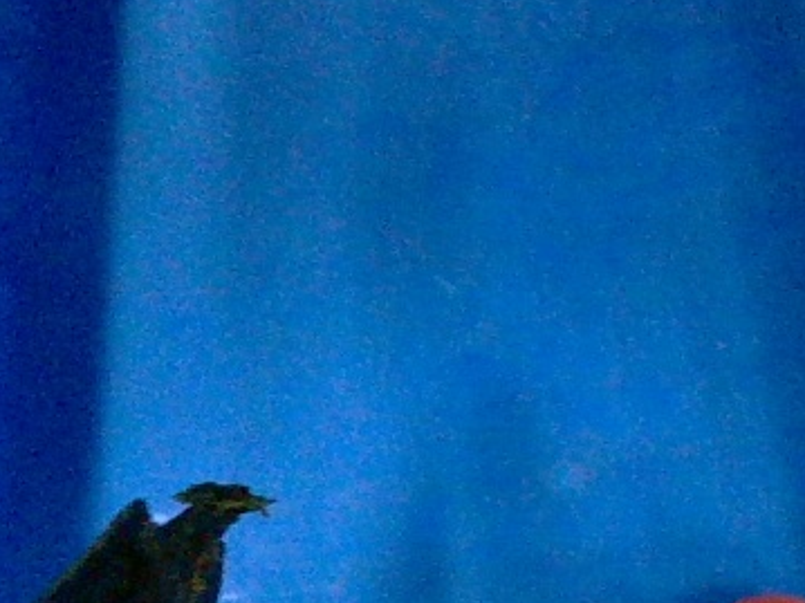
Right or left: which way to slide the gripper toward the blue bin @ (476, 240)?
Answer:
left
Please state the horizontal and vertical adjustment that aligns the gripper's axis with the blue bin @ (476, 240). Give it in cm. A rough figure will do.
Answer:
2 to the left, 4 down
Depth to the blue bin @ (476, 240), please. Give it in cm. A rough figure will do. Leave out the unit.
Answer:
28
